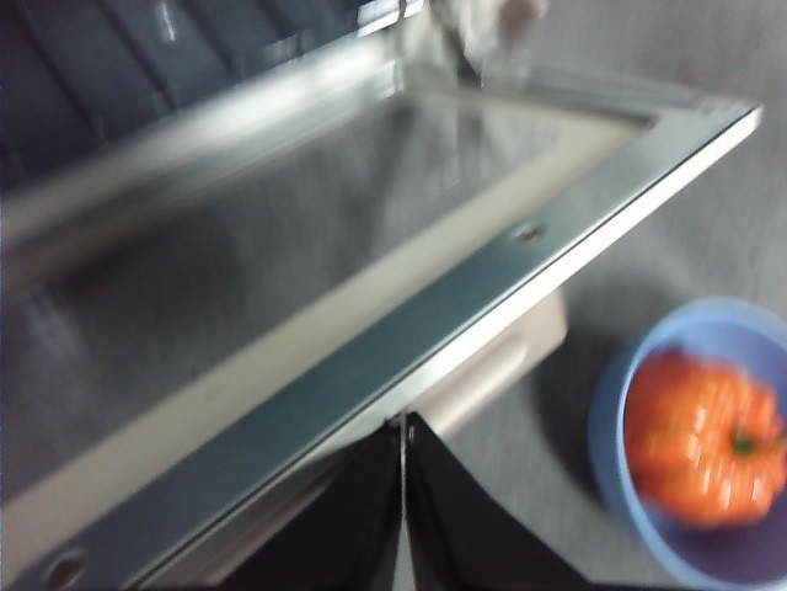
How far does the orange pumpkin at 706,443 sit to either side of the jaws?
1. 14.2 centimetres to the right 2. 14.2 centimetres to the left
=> 1. 14.2 centimetres to the right
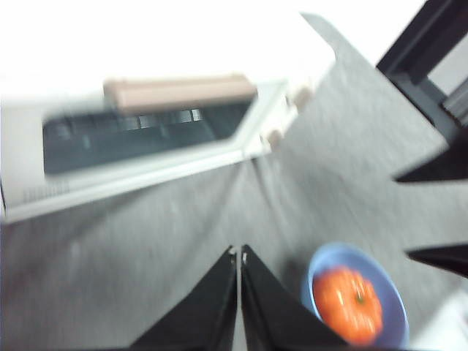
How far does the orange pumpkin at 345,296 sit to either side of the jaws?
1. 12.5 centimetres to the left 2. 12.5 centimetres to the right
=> 2. 12.5 centimetres to the right
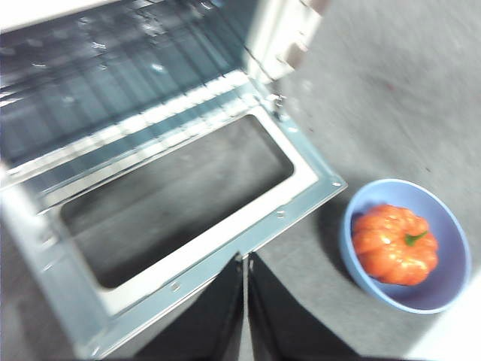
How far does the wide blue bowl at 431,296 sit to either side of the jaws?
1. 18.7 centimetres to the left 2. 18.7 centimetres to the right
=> 2. 18.7 centimetres to the right
